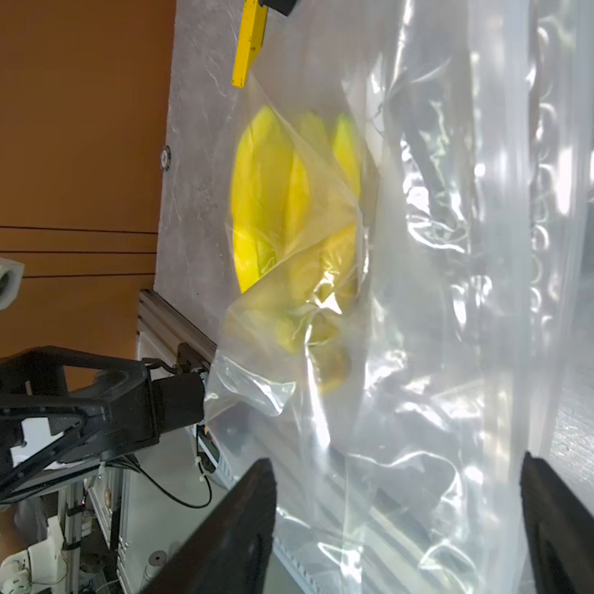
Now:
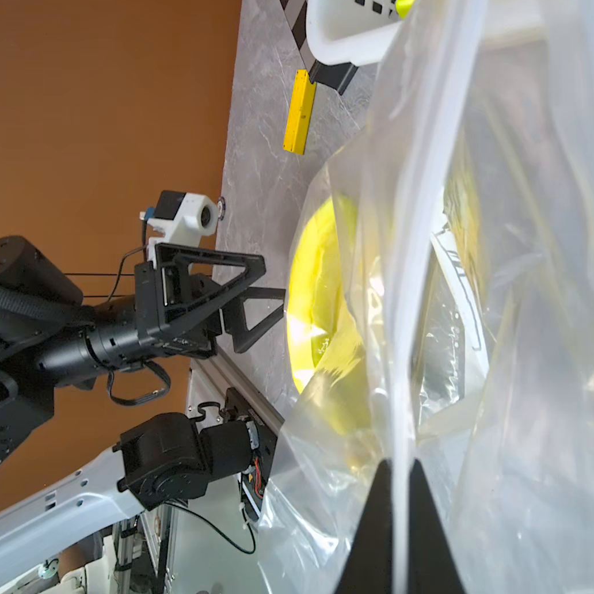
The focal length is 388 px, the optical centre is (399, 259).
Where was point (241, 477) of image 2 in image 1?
[197, 430]
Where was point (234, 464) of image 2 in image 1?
[187, 415]
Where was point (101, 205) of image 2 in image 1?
[26, 149]
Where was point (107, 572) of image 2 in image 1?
[53, 553]
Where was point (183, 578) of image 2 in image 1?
[137, 545]
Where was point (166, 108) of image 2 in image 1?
[99, 45]
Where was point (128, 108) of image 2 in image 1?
[53, 42]
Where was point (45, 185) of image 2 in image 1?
out of view
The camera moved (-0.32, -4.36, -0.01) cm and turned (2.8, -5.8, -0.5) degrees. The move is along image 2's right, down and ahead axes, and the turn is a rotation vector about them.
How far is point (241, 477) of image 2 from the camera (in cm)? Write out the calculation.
Match in image 1: (197, 430)
Lens distortion: small, but non-square pixels can throw off triangulation
Depth by eye ≈ 57.2 cm
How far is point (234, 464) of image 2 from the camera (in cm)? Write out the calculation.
Match in image 1: (187, 415)
Lens distortion: small, but non-square pixels can throw off triangulation
Depth by eye ≈ 50.6 cm
